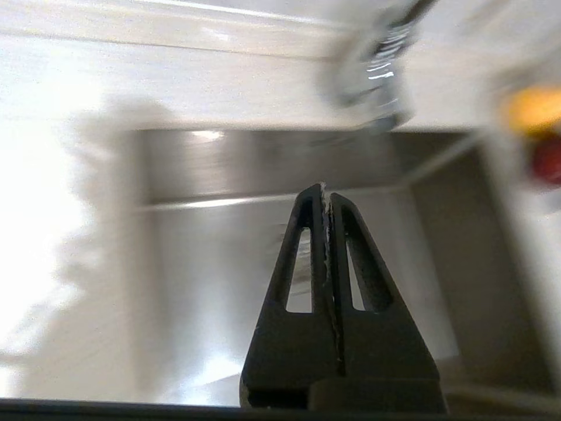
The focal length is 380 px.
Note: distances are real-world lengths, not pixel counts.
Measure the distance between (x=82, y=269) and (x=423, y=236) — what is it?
1.976ft

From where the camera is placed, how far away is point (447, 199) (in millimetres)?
671

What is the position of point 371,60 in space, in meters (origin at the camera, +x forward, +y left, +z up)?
(0.436, -0.105, 0.172)

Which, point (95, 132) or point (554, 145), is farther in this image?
point (554, 145)

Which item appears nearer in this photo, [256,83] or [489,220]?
[256,83]

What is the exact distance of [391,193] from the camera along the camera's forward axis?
29.86 inches

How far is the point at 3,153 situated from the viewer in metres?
0.331

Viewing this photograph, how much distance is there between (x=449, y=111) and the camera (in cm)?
57.3

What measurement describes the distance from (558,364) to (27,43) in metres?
0.741

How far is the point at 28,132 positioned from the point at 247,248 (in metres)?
0.357

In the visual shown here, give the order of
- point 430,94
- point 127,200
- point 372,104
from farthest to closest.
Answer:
point 430,94, point 372,104, point 127,200

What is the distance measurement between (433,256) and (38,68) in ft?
2.164

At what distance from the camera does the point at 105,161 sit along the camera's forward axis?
0.361m

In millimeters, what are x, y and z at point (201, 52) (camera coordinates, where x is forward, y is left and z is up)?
(450, 92, 186)

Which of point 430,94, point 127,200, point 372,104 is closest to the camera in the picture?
point 127,200

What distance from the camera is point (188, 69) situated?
0.435 meters

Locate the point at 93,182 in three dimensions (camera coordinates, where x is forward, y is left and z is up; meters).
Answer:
(0.350, 0.171, 0.026)

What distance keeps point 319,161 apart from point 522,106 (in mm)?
322

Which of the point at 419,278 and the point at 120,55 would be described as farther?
the point at 419,278

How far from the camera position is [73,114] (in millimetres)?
367

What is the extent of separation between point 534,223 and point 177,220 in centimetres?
53.0

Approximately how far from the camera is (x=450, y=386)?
657mm

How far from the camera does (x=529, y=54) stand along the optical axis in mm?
615
